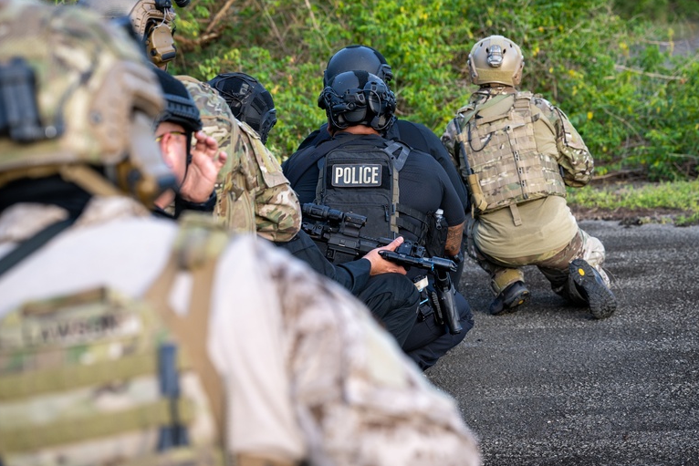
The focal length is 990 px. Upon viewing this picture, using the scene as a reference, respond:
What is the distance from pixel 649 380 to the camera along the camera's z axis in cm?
494

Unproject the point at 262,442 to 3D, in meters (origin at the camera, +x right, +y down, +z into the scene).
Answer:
(-0.13, 0.31, 1.46)

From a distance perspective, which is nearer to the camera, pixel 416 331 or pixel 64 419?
pixel 64 419

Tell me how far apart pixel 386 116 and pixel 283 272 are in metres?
3.63

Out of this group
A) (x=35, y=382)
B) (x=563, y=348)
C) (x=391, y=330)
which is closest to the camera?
(x=35, y=382)

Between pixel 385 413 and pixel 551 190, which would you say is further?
pixel 551 190

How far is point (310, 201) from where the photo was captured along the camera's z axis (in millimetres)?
5067

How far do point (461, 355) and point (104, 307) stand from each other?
14.5ft

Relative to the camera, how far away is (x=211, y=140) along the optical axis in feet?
9.26

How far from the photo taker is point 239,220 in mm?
3595

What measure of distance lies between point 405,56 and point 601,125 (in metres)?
2.40

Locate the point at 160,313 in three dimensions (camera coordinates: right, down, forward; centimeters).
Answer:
(-28, 12, 145)

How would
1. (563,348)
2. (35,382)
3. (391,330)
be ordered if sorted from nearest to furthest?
(35,382) < (391,330) < (563,348)

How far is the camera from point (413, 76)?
10.4 metres

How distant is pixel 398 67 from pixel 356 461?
9592 millimetres

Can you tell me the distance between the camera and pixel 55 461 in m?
1.41

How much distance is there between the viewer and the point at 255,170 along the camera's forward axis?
368 centimetres

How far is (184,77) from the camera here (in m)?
3.83

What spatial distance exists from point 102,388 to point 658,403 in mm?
3737

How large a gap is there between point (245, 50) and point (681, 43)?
894 centimetres

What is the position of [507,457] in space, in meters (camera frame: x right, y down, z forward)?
(0.67, 0.94, 4.20)

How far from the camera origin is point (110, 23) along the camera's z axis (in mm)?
1752

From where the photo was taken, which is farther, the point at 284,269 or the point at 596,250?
the point at 596,250
